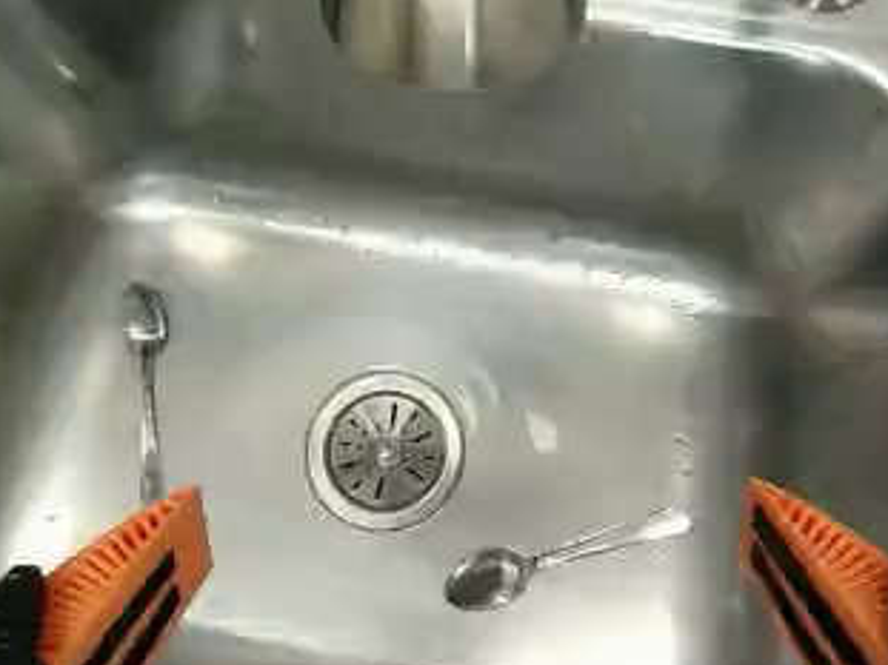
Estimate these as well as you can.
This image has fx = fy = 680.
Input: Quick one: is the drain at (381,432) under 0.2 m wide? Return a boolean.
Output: True
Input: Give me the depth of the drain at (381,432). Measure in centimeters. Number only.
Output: 49.5
